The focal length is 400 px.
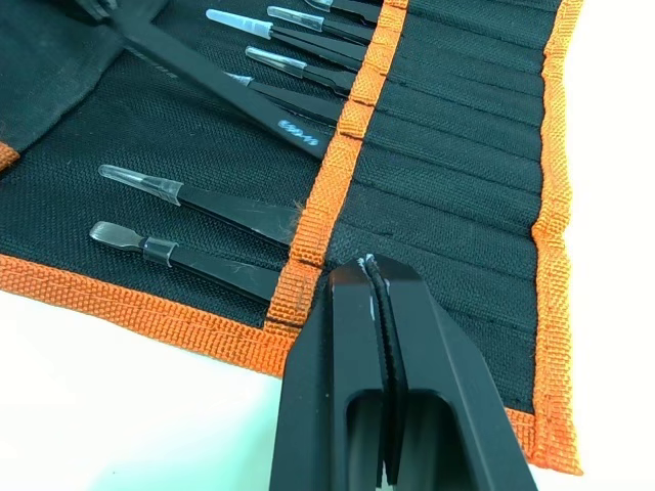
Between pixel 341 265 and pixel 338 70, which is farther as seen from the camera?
pixel 338 70

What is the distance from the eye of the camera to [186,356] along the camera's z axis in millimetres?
97

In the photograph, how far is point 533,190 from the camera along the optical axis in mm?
123

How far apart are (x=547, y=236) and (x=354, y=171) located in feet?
0.197

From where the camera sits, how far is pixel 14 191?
110mm

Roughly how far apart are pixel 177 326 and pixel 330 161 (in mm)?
61

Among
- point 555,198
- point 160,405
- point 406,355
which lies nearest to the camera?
point 406,355

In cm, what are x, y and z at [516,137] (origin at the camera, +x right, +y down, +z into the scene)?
(6.5, -3.6, 13.6)

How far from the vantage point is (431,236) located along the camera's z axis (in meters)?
0.111

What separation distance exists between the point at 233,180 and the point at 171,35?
67 millimetres

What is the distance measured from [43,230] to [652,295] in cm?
16.8

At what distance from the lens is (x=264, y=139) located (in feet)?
0.394

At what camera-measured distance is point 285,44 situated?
0.140m

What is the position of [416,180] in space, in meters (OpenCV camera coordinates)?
(0.026, -0.018, 0.116)

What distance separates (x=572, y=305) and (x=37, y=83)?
0.568 feet

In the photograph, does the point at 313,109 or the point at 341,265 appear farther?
the point at 313,109

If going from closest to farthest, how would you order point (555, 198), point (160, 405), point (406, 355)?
point (406, 355)
point (160, 405)
point (555, 198)

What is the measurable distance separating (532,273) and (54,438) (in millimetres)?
126

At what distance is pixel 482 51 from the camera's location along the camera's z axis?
0.508ft

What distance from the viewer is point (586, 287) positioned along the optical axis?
4.33 inches

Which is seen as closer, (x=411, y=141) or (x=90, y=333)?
(x=90, y=333)

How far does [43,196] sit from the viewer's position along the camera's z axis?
0.109 metres

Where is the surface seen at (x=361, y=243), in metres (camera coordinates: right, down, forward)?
(0.009, 0.001, 0.110)
